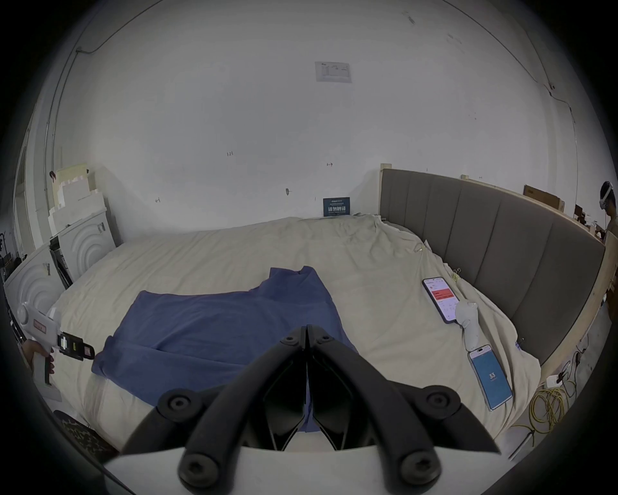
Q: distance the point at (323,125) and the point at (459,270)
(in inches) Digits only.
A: 40.4
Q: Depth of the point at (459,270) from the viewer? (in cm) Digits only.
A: 43.8
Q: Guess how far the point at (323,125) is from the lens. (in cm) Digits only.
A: 94.2
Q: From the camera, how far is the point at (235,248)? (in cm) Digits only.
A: 77.1
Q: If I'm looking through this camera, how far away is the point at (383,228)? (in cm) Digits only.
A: 82.2
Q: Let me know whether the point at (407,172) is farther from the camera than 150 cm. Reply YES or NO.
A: NO.
